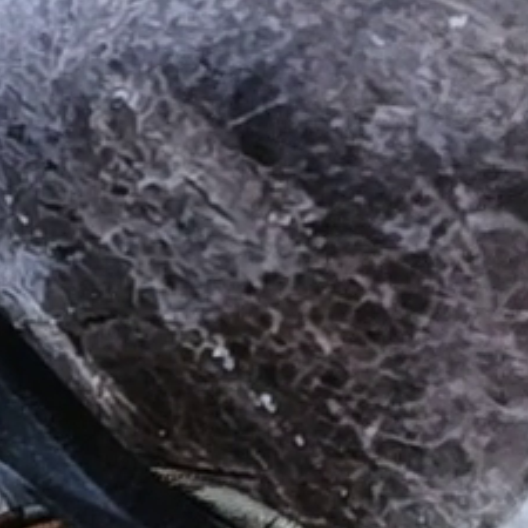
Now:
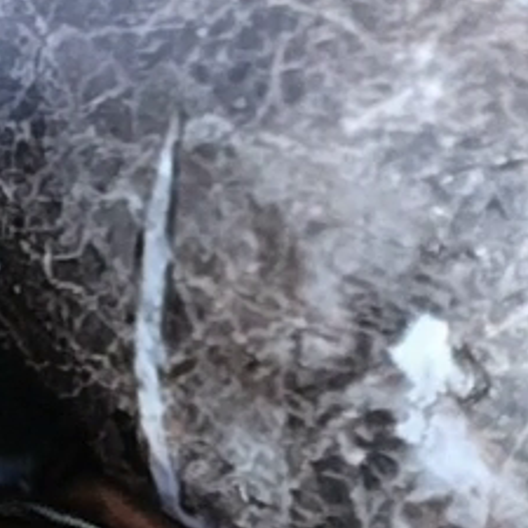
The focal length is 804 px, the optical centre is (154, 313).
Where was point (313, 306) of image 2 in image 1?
out of view
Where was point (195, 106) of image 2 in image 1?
out of view
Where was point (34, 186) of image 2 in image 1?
[378, 356]
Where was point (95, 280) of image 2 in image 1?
[446, 477]
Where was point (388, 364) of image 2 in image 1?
out of view
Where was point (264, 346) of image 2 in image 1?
out of view
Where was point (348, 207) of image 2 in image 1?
out of view
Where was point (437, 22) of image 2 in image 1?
out of view
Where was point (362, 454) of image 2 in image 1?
out of view
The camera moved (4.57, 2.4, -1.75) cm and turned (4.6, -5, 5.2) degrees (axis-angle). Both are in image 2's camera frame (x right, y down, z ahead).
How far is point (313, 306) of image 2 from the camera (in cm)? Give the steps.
In image 1: out of view, so can't triangulate
Depth by eye: about 6.6 cm
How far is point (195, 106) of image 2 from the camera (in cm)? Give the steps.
In image 1: out of view, so can't triangulate
Depth by eye: about 7.0 cm
